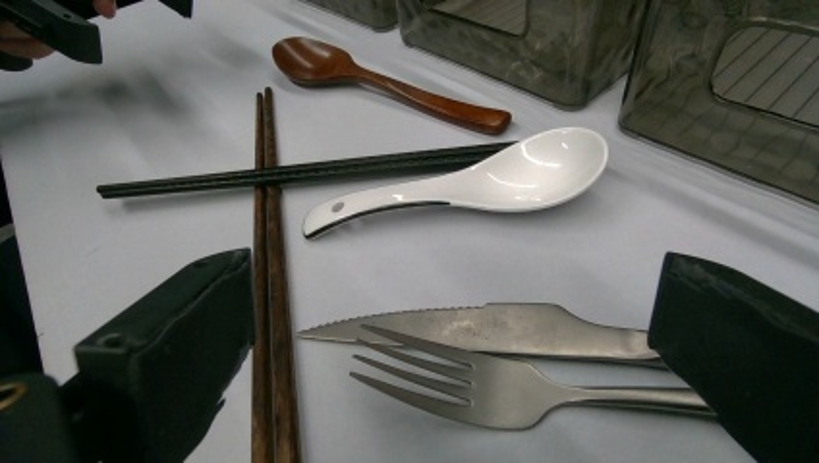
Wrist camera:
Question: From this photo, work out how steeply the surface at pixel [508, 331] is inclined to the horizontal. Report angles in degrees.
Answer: 2

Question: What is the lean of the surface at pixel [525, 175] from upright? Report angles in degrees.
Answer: 79

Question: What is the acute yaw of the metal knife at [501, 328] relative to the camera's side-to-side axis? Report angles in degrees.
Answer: 9

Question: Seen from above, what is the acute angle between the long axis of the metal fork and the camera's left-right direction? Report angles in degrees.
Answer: 16

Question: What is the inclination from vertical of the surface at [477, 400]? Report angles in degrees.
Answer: 88

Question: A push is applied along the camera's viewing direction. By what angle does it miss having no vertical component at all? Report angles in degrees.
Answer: 48

